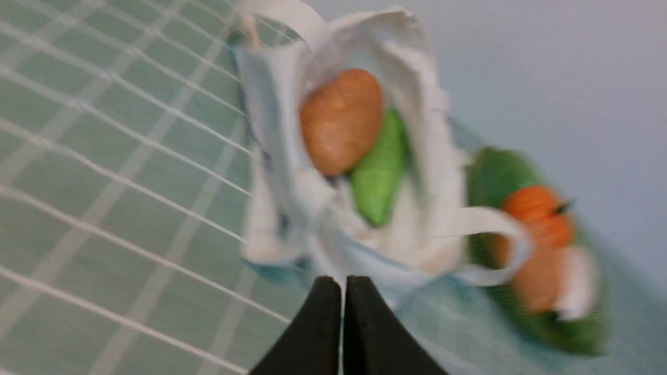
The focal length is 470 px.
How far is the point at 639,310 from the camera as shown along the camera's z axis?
78.1cm

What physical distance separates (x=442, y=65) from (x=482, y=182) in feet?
0.56

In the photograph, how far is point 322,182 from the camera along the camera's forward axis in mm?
269

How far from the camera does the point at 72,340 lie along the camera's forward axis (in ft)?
0.65

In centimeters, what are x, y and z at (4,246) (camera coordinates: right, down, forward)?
(-14.3, 2.3, 20.4)

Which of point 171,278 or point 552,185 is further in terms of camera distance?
point 552,185

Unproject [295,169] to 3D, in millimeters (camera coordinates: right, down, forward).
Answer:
(-24, -14, 279)

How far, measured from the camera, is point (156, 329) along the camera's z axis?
226mm

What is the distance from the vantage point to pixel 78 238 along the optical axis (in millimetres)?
228

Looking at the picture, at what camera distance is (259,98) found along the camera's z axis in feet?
1.06

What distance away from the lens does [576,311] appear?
1.589 ft

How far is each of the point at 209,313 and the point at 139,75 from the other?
0.18m

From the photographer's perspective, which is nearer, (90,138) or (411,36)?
(90,138)

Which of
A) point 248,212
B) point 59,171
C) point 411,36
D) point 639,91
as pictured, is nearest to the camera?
point 59,171

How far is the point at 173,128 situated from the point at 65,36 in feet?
0.30

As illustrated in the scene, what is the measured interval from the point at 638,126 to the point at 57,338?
0.69m

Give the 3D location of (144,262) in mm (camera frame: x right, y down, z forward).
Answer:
(-98, 36, 242)

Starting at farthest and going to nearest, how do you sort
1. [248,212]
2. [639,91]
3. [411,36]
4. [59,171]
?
[639,91], [411,36], [248,212], [59,171]

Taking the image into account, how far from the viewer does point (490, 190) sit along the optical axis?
1.678 ft

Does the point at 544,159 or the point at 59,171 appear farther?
the point at 544,159

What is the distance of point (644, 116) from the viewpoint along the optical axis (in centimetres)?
61.1

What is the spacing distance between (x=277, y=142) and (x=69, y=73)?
5.25 inches

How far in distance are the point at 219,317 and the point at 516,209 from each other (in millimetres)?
368
